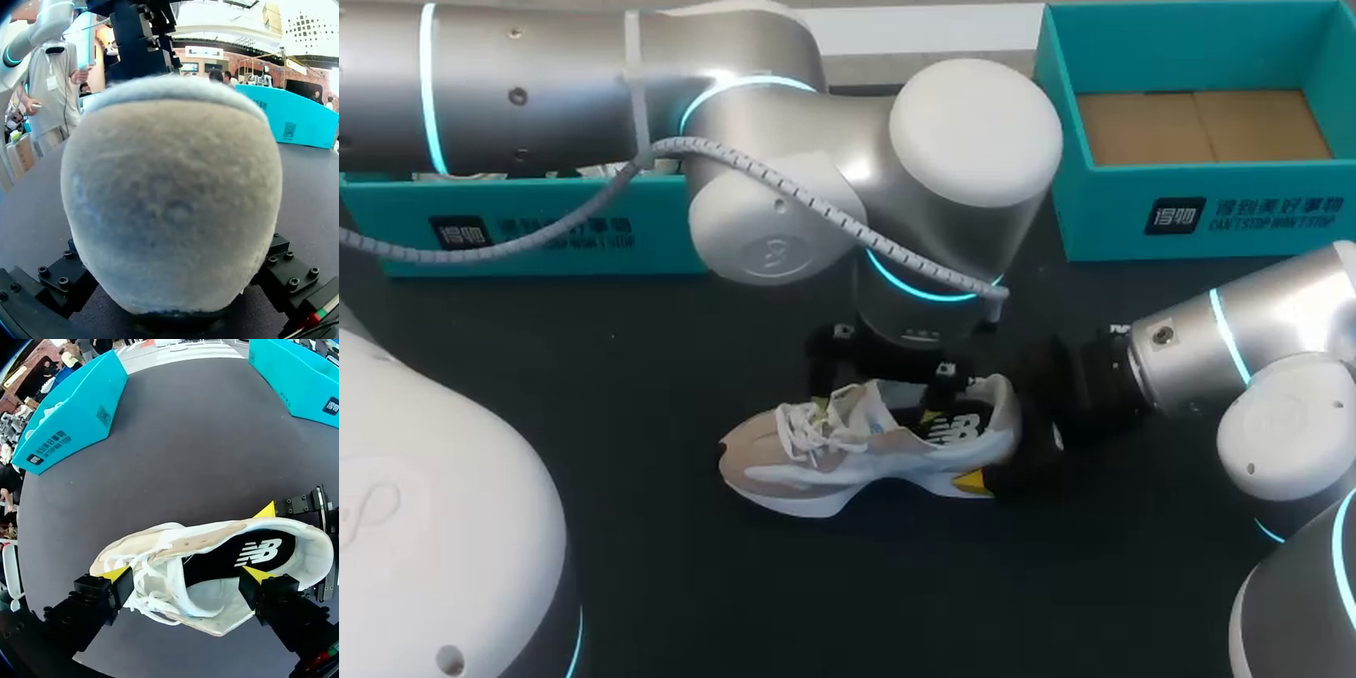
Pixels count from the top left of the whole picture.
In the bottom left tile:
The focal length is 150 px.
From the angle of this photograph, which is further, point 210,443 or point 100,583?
point 210,443

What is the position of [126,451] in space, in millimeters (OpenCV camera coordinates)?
(-85, -111, 267)

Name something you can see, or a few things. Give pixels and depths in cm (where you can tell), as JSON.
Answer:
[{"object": "laces", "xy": [155, 606]}, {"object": "shoe", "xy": [209, 572], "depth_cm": 16.0}, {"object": "black insole", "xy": [245, 554], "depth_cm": 15.0}]

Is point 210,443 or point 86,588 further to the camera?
point 210,443

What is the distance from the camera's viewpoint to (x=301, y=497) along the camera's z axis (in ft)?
0.394

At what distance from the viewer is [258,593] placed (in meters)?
0.065

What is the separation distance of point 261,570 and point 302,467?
19.2 cm

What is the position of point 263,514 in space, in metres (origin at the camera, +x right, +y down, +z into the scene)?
(0.110, 0.006, 0.151)

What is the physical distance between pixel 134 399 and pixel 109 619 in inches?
16.50

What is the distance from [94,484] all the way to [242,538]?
10.82 inches

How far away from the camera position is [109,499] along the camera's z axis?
10.07 inches

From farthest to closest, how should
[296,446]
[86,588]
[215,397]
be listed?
1. [215,397]
2. [296,446]
3. [86,588]

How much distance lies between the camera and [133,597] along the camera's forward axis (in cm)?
13.3

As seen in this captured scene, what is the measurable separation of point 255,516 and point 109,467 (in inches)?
10.41

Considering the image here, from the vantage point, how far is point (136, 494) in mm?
242

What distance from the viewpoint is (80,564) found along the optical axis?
0.252 meters

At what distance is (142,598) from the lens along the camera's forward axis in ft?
0.429

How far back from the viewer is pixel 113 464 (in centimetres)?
26.9
